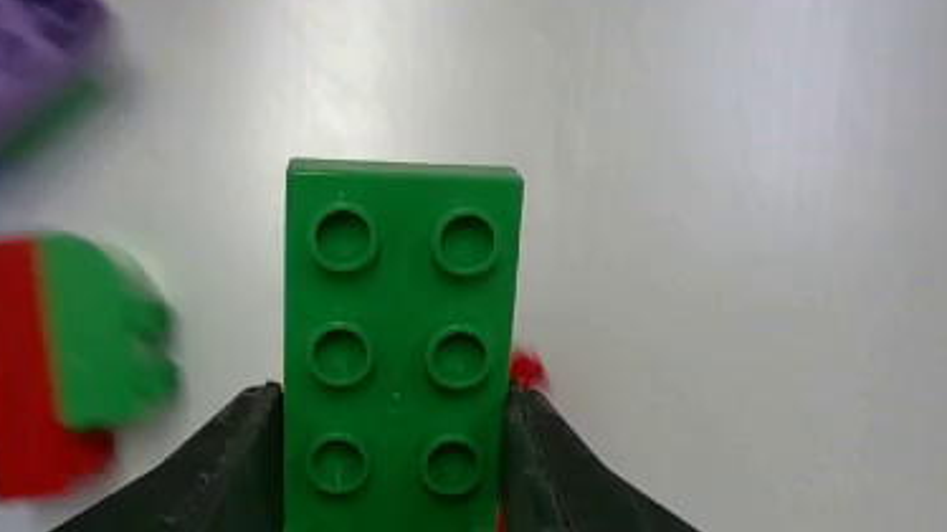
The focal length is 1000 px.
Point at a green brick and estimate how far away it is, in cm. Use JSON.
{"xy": [403, 252], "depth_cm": 13.4}
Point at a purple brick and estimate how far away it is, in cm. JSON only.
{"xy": [3, 36], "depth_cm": 22.7}
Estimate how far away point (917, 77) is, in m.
0.278
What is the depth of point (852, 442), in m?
0.275
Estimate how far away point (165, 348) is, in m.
0.260
